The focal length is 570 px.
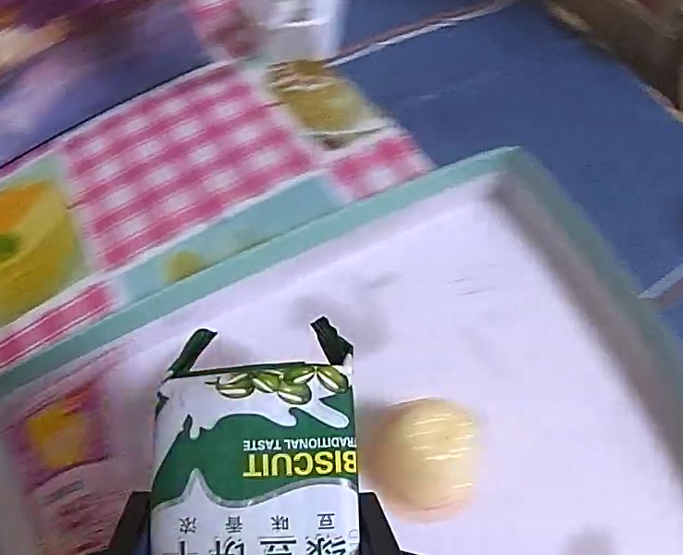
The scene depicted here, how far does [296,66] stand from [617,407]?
26.7cm

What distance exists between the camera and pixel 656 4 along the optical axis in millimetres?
441

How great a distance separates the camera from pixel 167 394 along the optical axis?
0.339 feet

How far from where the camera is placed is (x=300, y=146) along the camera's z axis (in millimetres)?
303

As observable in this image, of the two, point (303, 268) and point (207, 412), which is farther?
point (303, 268)

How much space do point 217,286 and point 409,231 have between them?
0.304ft

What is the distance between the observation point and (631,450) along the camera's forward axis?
0.21m

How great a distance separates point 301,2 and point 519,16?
0.533 ft

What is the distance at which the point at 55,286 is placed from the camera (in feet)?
0.88

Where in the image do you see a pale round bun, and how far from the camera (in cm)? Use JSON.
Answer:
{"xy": [424, 460], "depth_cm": 17.8}

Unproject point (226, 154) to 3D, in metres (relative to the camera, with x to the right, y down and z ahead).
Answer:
(-0.062, -0.069, 0.305)

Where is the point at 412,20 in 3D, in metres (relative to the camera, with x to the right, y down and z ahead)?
(0.054, -0.178, 0.366)

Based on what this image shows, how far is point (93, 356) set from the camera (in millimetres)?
227

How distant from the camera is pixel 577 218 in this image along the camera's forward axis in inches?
9.26

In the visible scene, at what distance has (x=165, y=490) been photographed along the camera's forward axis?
95 mm

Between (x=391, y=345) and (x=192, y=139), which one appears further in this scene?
(x=192, y=139)

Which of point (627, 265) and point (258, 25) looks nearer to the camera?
point (627, 265)

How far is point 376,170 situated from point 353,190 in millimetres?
18

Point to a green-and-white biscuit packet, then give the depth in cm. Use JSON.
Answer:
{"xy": [255, 520], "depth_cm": 9.5}
